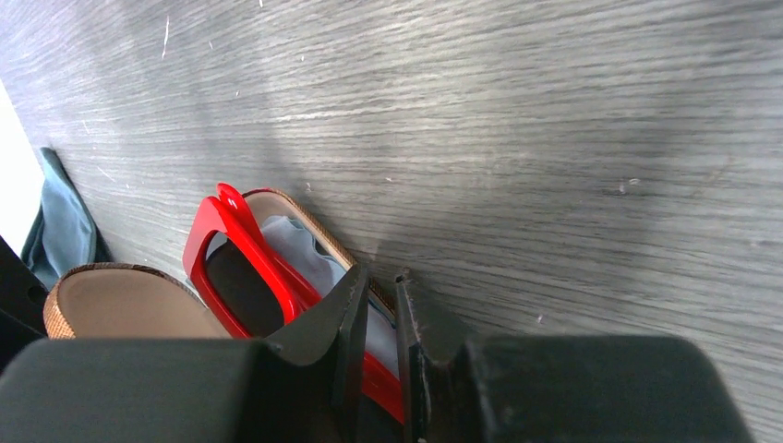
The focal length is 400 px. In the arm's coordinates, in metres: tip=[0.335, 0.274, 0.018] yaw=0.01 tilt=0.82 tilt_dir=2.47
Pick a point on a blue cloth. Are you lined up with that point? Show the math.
Blue cloth: at (64, 245)
Spot straight below the gripper: (389, 268)
Error right in the picture ≈ -0.411 m
Error up in the picture ≈ -0.102 m (as if seen from straight overhead; perspective puts the point's pixel above the landing spot)
Picture right, in the arm's axes = (cos(yaw), sin(yaw)) = (cos(0.01), sin(0.01)) = (1.000, 0.010)
Picture up, in the arm's axes = (-sin(yaw), cos(yaw)) = (-0.010, 1.000)
Move = error right · picture right + error up · picture up = -0.411 · (1.000, 0.010) + (-0.102) · (-0.010, 1.000) = (-0.410, -0.106) m
Goal = tip + move = (0.335, 0.274) + (-0.410, -0.106) = (-0.075, 0.168) m
Distance to move = √((-0.410)² + (-0.106)²) = 0.423 m
Lined up (within 0.02 m)? 0.423 ≥ 0.02, so no
